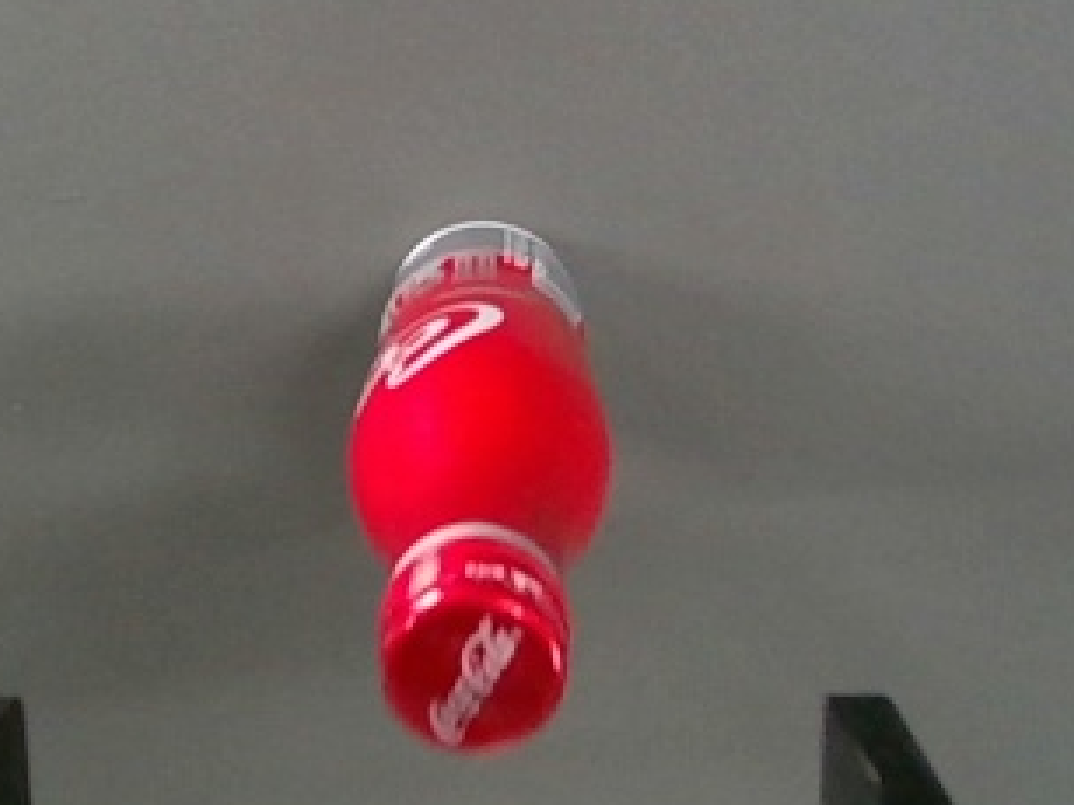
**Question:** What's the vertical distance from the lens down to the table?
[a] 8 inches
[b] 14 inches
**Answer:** b

